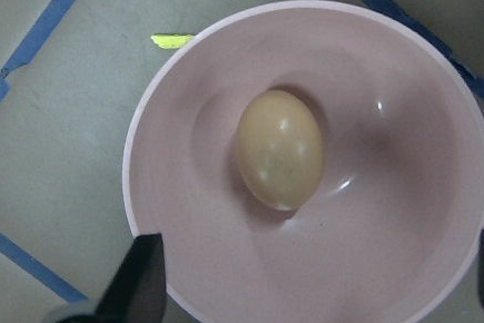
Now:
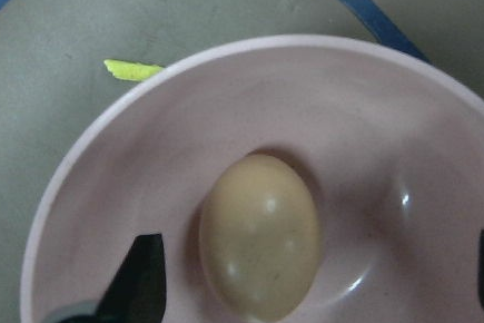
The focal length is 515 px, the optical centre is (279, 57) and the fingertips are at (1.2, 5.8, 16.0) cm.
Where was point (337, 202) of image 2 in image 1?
[336, 119]
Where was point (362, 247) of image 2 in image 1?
[356, 151]
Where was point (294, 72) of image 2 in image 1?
[287, 27]
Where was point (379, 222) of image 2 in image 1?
[368, 131]
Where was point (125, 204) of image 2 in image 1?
[182, 136]
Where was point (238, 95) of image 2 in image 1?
[251, 48]
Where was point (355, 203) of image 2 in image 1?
[349, 119]
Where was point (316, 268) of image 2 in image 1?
[323, 168]
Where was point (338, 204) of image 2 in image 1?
[337, 121]
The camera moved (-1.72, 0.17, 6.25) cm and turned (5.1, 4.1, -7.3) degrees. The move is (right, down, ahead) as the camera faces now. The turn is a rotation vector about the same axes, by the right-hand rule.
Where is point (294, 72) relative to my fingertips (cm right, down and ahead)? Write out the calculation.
Same point in image 1: (287, 27)
Lens distortion: small
Corrected for the turn = (287, 27) rotated by (-5.1, -4.1, 7.3) degrees = (251, 72)
Shift in x = 251 - 294 = -43 px
Pixels from centre = 251 - 279 = -28 px
Depth = (focal length * move right - pixels from centre * move ahead) / shift = (515 * (-1.72) - (-28) * 6.25) / (-43) = (-885.8 - (-175)) / (-43) = -710.8 / (-43) = 16.5 cm
Right of the camera = (x - centre x) * depth / focal length = (294 - 279) * 16.5 / 515 = 0.5 cm
Down from the camera = (y - centre y) * depth / focal length = (72 - 57) * 16.5 / 515 = 0.5 cm
From the fingertips = (right, down, depth) - fingertips = (0.5, 0.5, 16.5) - (1.2, 5.8, 16.0) = (-0.7, -5.3, 0.5) cm
Would the fingertips close on that exact spot? no
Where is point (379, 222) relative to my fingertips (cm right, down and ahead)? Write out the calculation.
Same point in image 1: (368, 131)
Lens distortion: small
Corrected for the turn = (368, 131) rotated by (-5.1, -4.1, 7.3) degrees = (319, 186)
Shift in x = 319 - 379 = -60 px
Pixels from centre = 319 - 279 = 40 px
Depth = (focal length * move right - pixels from centre * move ahead) / shift = (515 * (-1.72) - 40 * 6.25) / (-60) = (-885.8 - 250) / (-60) = -1135.8 / (-60) = 18.9 cm
Right of the camera = (x - centre x) * depth / focal length = (379 - 279) * 18.9 / 515 = 3.7 cm
Down from the camera = (y - centre y) * depth / focal length = (222 - 57) * 18.9 / 515 = 6.1 cm
From the fingertips = (right, down, depth) - fingertips = (3.7, 6.1, 18.9) - (1.2, 5.8, 16.0) = (2.5, 0.3, 2.9) cm
Would the fingertips close on that exact spot? no
